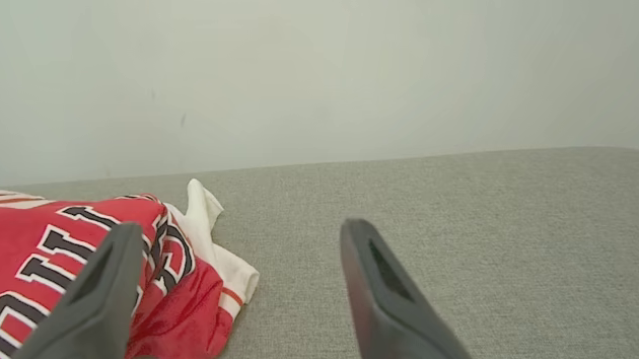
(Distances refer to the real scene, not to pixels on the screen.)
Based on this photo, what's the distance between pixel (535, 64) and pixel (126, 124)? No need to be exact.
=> 52 cm
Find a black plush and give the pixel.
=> can't see any black plush
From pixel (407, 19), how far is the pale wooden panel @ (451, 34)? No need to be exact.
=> pale wooden panel not found
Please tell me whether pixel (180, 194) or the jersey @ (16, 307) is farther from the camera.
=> pixel (180, 194)
